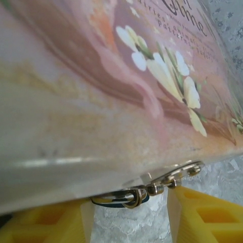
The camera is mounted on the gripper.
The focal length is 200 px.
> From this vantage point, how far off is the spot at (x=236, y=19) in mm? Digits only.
508
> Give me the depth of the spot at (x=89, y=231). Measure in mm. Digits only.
86
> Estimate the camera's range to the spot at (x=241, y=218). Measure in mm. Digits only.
60
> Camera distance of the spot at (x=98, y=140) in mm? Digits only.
41
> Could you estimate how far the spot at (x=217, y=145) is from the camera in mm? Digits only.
69
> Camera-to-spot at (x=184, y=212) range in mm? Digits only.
67
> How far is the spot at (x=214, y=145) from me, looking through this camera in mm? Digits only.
67
